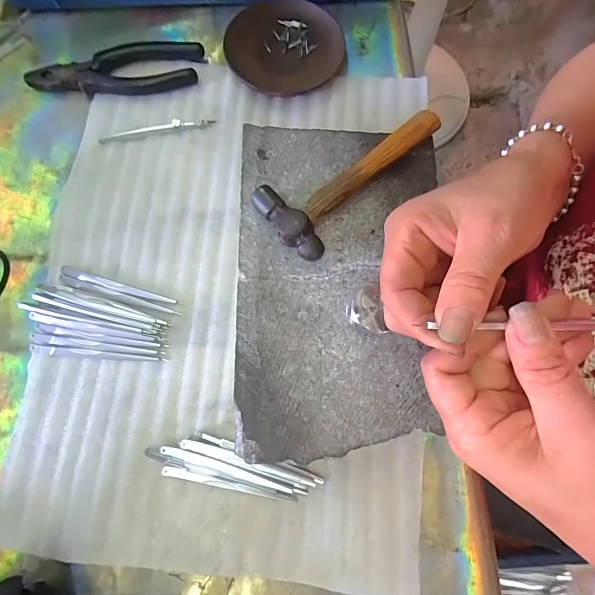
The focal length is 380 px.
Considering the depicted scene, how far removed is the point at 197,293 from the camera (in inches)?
12.71

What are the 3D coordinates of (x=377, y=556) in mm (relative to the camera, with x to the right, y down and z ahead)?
(58, 187, 274)

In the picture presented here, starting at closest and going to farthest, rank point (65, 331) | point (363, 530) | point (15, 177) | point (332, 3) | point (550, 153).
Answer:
point (550, 153) → point (363, 530) → point (65, 331) → point (15, 177) → point (332, 3)

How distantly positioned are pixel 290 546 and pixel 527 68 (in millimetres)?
1303

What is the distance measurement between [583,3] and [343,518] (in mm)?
1277

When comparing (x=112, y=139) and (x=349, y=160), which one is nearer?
(x=349, y=160)

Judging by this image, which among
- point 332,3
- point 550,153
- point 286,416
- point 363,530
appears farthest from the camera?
point 332,3

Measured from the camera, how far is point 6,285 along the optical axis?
32.6 cm

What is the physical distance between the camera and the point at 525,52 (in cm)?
105.4

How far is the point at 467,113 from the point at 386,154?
90.3cm

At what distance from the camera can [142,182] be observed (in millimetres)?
349

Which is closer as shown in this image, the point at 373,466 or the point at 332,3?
the point at 373,466

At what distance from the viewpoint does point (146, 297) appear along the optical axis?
320 millimetres

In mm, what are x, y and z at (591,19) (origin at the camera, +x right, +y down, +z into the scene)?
(712, -673, 920)

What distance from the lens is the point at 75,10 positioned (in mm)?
391

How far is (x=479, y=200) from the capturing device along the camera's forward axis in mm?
185

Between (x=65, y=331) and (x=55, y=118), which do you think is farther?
(x=55, y=118)

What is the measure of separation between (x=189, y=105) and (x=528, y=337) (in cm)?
35.2

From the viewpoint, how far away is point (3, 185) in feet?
1.152

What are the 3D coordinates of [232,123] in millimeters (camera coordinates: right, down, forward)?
(-62, -169, 367)

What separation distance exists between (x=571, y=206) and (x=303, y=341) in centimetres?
18.8

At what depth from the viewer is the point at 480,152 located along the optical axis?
39.66 inches

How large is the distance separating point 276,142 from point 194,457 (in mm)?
250
